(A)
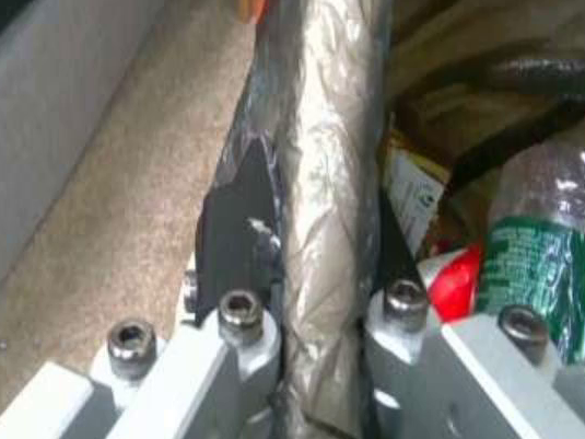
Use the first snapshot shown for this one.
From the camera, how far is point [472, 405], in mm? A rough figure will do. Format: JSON {"result_mm": 82}
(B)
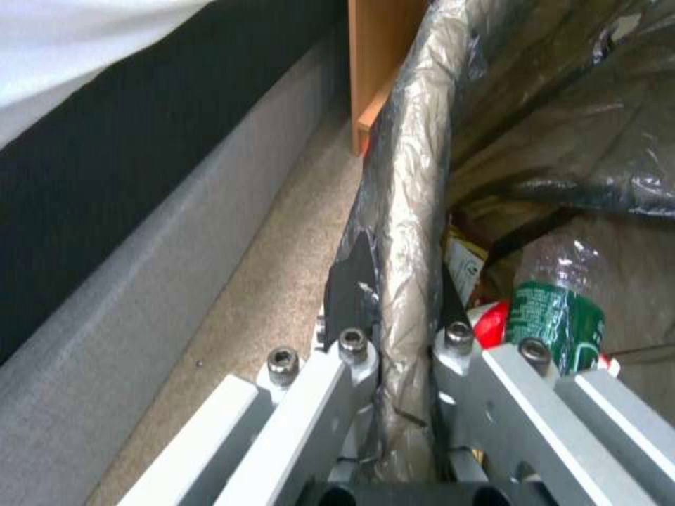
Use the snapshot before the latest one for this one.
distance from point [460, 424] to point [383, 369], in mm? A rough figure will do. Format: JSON {"result_mm": 17}
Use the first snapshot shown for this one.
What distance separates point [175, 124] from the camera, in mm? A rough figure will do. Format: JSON {"result_mm": 638}
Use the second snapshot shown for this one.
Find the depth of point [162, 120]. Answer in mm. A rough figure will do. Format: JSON {"result_mm": 383}
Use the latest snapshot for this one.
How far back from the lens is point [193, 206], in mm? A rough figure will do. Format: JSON {"result_mm": 449}
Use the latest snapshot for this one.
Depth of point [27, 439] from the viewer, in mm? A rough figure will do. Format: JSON {"result_mm": 349}
